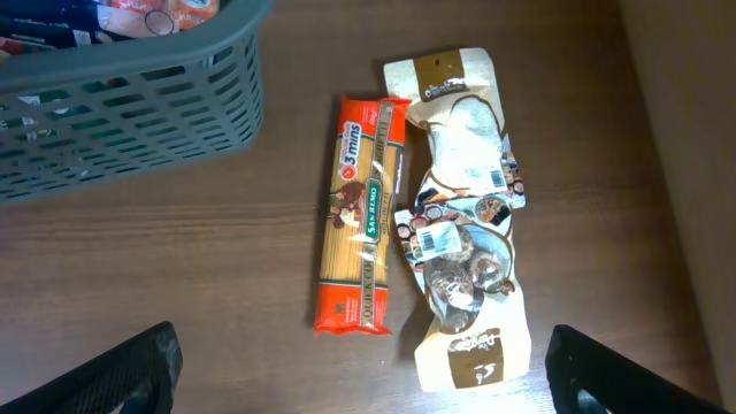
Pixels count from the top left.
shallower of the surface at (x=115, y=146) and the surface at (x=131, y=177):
The surface at (x=115, y=146)
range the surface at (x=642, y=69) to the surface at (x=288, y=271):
60.8 cm
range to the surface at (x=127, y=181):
45.7 cm
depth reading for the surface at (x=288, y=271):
46.0 cm
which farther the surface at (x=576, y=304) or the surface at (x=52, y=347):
The surface at (x=576, y=304)
